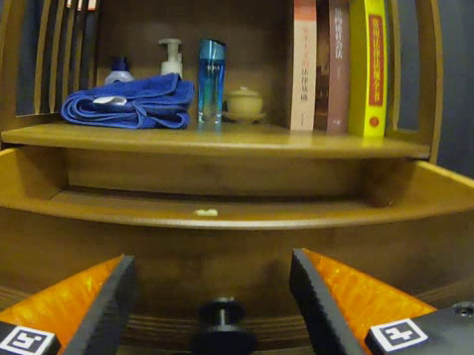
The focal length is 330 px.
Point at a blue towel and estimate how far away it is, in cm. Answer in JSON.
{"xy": [156, 109], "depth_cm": 45.7}
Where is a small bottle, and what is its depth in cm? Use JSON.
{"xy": [210, 47], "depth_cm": 63.6}
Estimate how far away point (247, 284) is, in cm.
16.2
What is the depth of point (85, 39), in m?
0.649
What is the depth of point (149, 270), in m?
0.161
